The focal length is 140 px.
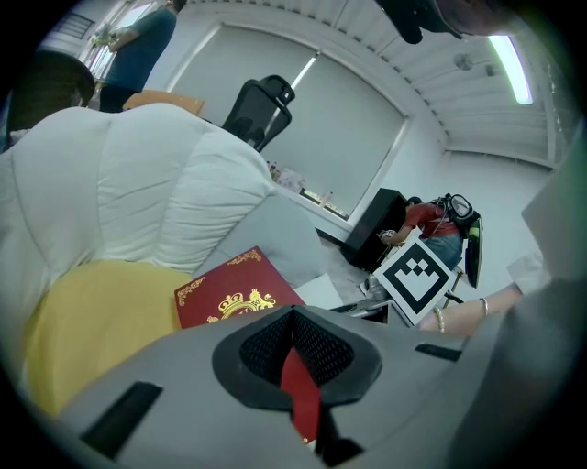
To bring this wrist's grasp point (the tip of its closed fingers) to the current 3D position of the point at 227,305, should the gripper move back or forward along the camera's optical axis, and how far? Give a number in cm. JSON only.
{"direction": "forward", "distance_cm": 8.2}

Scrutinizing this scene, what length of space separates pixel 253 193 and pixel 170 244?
0.23 metres

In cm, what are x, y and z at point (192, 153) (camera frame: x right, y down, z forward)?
(-23.2, -19.6, 25.8)

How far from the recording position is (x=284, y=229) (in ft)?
1.12

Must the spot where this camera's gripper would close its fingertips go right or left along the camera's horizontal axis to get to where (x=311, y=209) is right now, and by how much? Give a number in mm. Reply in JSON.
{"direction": "right", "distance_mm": 283}

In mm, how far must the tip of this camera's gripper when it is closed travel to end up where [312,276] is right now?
239

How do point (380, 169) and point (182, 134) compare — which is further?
point (380, 169)

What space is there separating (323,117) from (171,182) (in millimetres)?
2239

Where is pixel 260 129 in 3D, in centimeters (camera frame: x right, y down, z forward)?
(-24.5, -87.6, 96.4)

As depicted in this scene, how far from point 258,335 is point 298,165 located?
2124 millimetres

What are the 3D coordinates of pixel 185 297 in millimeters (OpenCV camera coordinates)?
(-187, 109, 201)

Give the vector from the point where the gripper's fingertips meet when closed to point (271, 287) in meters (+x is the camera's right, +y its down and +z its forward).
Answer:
(-0.038, 0.026, 0.099)

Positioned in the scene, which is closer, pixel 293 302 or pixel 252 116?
pixel 293 302

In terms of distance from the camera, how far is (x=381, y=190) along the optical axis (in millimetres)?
1659

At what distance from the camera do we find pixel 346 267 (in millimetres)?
1618

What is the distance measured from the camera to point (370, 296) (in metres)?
0.15

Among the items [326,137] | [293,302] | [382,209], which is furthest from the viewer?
[326,137]

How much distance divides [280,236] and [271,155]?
1.88 meters

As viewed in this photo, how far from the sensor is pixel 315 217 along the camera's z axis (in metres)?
2.02

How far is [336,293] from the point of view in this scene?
343 mm

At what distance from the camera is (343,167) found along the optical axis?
6.364ft

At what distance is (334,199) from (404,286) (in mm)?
2219

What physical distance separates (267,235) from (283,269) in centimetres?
8.7

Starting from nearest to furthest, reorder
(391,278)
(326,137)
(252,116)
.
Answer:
1. (391,278)
2. (252,116)
3. (326,137)

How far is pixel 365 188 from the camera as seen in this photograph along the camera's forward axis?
2098mm

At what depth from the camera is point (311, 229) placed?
15.06 inches

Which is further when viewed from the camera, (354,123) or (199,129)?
(354,123)
